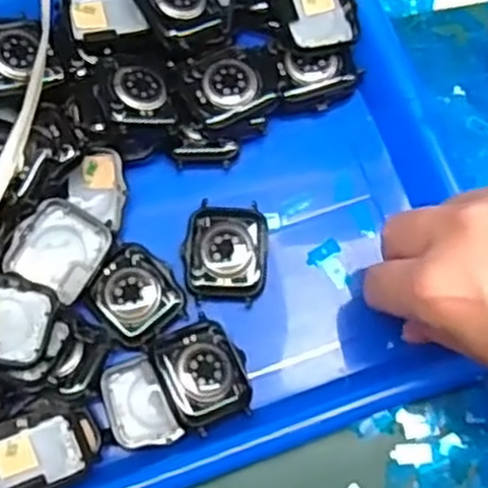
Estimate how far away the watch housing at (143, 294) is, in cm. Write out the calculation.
Opposite edges: (105, 263), (167, 325)
True size ≈ 4.0 cm
Size in pixels = √((167 − 105)² + (325 − 263)²) = 88 px
Focal length ≈ 780 px
Distance from the camera = focal length × true size / size in pixels = 780 × 4.0 / 88 = 35.5 cm
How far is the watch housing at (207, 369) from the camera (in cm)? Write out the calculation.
Opposite edges: (182, 326), (222, 420)
True size ≈ 4.4 cm
Size in pixels = √((222 − 182)² + (420 − 326)²) = 102 px
Distance from the camera = focal length × true size / size in pixels = 780 × 4.4 / 102 = 33.6 cm
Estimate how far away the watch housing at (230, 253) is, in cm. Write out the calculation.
Opposite edges: (224, 207), (224, 300)
True size ≈ 4.3 cm
Size in pixels = 300 − 207 = 93 px
Distance from the camera = focal length × true size / size in pixels = 780 × 4.3 / 93 = 36.1 cm
